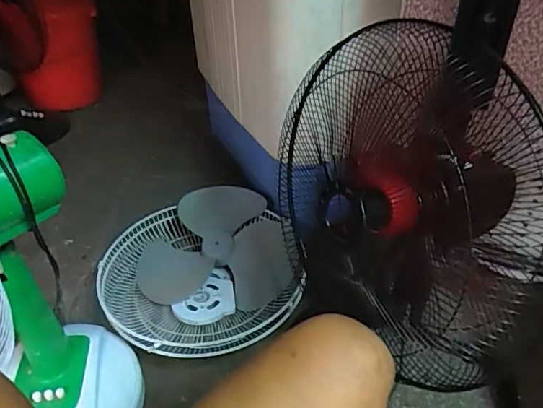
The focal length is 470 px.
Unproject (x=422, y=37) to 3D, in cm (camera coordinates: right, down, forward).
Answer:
(17.2, -19.0, 53.3)

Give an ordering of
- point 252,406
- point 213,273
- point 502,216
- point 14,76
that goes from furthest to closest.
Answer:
point 14,76 → point 213,273 → point 502,216 → point 252,406

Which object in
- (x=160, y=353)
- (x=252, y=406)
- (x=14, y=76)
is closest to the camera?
(x=252, y=406)

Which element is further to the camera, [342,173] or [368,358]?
[342,173]

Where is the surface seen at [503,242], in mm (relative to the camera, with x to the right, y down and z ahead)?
(347, 57, 704)

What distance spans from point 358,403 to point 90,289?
77.2 centimetres

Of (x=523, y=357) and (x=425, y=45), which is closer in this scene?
(x=425, y=45)

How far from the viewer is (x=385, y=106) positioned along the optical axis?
0.659 metres

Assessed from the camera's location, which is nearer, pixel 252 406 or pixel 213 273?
pixel 252 406

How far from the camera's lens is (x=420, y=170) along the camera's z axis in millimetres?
628

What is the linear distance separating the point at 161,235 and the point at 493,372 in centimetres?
72.0

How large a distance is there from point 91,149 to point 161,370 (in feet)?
2.885

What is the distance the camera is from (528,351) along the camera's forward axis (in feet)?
2.885

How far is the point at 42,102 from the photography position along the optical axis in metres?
1.473

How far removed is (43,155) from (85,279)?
0.523 meters

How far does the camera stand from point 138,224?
1.062 metres

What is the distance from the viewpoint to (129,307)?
0.932m

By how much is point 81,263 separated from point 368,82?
79.7cm

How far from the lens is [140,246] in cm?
104.1

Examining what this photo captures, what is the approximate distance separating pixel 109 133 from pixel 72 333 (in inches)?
31.90

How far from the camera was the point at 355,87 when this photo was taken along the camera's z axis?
2.070 ft

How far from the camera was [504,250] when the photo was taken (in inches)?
28.37

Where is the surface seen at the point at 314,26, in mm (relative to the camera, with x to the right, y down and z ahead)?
(90, -371, 976)
